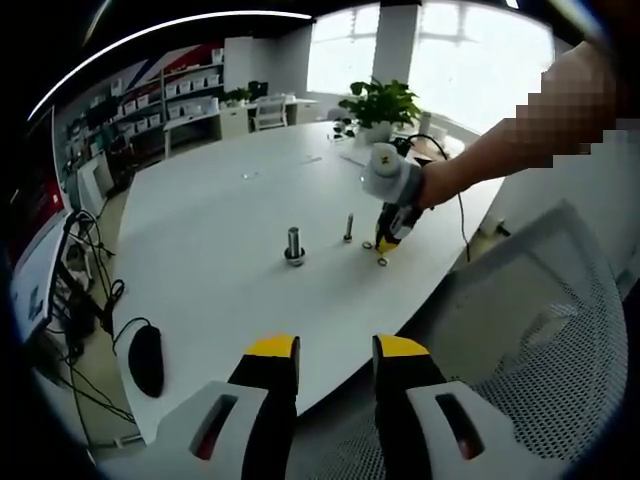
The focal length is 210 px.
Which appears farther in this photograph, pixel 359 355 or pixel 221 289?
pixel 221 289

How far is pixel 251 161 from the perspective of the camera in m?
0.694

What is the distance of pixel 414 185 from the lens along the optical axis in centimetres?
26.0

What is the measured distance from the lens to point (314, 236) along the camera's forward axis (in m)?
0.416

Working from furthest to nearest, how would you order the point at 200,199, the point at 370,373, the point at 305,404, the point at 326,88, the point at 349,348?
the point at 326,88
the point at 200,199
the point at 349,348
the point at 370,373
the point at 305,404

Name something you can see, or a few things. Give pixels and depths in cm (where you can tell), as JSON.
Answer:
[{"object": "black mouse", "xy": [146, 358]}, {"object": "mesh office chair", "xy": [520, 330]}, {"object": "potted plant", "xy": [380, 105], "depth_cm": 83.6}, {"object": "thick stud", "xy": [293, 245], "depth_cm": 33.7}]

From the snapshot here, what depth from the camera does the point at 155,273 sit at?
30.2 centimetres

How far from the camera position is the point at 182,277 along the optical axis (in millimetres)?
308

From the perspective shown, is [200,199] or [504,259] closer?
[504,259]

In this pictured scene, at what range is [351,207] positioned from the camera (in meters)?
0.501

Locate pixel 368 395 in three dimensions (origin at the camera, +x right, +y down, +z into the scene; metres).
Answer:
(0.047, 0.192, 0.210)

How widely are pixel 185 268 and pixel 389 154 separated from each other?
15.20 inches

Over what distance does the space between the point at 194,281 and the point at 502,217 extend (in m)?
2.392

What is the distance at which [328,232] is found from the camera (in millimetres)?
427

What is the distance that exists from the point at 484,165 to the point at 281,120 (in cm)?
360.2

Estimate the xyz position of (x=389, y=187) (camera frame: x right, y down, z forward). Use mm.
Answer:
(75, -70, 258)

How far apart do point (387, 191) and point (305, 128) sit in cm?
109.1

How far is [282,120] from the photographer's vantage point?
3.072 m
